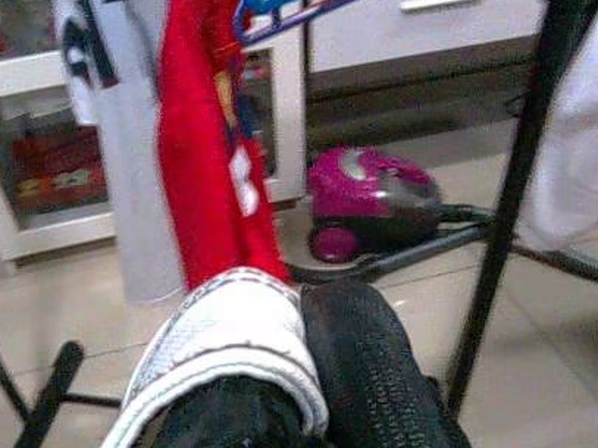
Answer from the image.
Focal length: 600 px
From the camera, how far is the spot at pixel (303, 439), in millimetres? about 59 mm
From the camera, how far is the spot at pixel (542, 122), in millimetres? about 563 mm
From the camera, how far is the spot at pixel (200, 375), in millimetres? about 63 mm
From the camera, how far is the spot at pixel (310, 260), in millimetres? about 1251 mm
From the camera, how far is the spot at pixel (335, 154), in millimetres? about 1234 mm
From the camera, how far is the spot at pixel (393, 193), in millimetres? about 1184 mm
